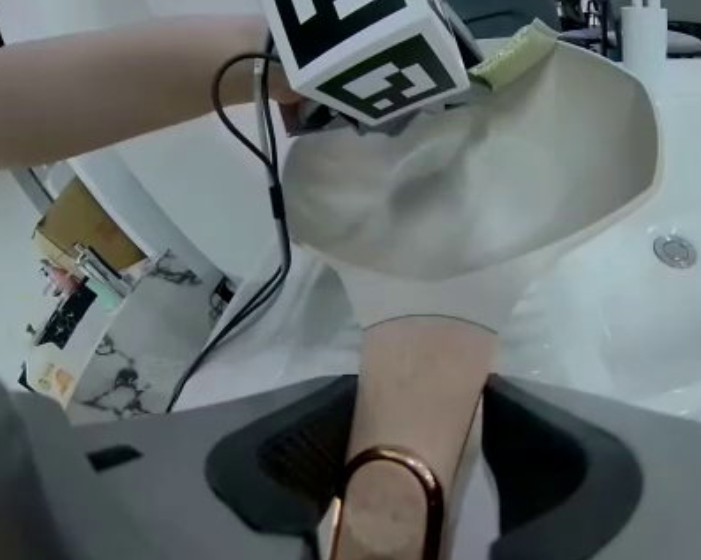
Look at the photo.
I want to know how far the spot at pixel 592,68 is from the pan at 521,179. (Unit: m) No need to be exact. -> 0.12m
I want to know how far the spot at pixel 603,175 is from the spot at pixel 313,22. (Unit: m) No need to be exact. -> 0.22m
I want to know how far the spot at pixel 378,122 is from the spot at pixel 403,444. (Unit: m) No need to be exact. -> 0.16m
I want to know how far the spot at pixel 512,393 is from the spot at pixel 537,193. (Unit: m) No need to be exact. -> 0.19m
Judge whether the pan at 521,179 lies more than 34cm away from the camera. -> no
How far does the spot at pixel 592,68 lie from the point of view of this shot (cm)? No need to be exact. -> 12cm
